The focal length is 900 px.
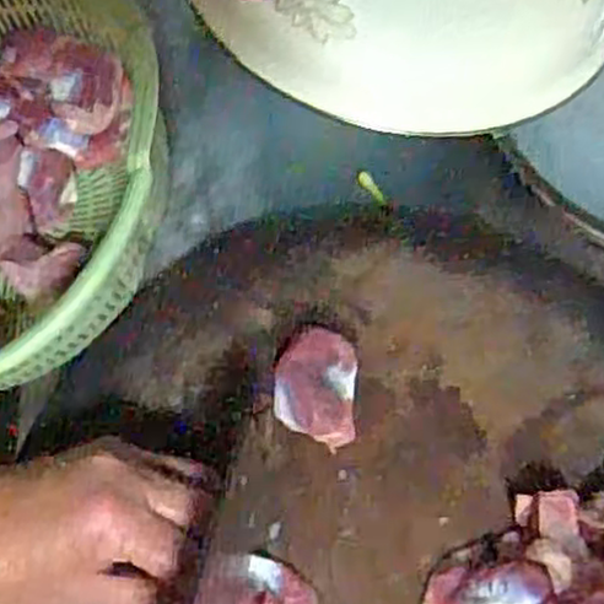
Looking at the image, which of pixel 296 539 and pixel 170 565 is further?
pixel 296 539

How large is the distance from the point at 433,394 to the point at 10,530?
21.7 centimetres

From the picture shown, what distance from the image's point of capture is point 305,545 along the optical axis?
0.44 meters

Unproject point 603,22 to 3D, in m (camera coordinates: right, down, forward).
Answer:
(0.176, -0.163, 0.516)

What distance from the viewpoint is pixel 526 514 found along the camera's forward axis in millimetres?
454

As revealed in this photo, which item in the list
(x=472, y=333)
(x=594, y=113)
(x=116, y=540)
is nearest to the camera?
(x=116, y=540)

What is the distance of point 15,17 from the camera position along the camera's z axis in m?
0.53

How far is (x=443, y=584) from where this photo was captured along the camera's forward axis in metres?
0.44

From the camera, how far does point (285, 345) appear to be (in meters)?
0.47

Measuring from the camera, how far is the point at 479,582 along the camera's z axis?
1.408 ft

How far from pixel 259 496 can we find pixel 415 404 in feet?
0.31

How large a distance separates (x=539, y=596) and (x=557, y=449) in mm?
80

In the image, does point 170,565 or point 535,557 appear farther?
point 535,557

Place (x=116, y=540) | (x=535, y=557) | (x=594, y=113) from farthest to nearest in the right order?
(x=594, y=113) → (x=535, y=557) → (x=116, y=540)

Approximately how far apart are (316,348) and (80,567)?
0.16 m

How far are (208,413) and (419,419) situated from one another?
0.353 ft

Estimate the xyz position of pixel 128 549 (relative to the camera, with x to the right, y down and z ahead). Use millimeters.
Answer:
(-70, 97, 374)

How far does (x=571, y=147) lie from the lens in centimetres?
61.9

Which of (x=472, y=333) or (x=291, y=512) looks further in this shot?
(x=472, y=333)

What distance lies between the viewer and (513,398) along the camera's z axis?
1.590 ft

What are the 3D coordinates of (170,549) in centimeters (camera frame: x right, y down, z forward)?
(-5.4, 9.8, 37.9)

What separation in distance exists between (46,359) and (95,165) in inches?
5.32

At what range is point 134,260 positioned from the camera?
45.7cm
